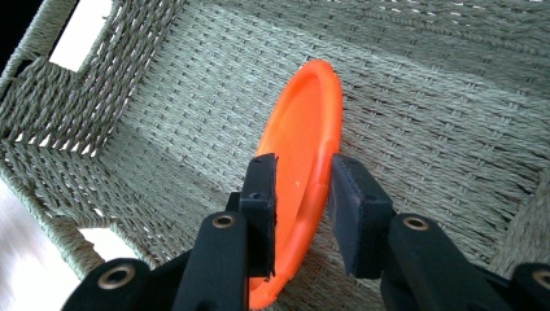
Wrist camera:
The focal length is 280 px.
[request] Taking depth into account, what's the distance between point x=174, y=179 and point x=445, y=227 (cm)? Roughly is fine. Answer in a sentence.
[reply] Measured in 3D, the distance from point x=174, y=179 to point x=445, y=227 is 24 cm.
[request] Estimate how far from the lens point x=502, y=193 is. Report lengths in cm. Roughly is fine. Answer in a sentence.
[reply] Looking through the camera, point x=502, y=193 is about 18 cm away.
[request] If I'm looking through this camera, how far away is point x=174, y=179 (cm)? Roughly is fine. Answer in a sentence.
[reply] From the lens, point x=174, y=179 is about 29 cm away.
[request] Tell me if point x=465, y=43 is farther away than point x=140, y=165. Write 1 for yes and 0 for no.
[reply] 0
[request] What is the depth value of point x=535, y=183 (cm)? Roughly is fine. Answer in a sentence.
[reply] The scene depth at point x=535, y=183 is 17 cm.
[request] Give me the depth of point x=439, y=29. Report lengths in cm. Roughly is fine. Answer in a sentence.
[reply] Point x=439, y=29 appears at a camera distance of 21 cm.
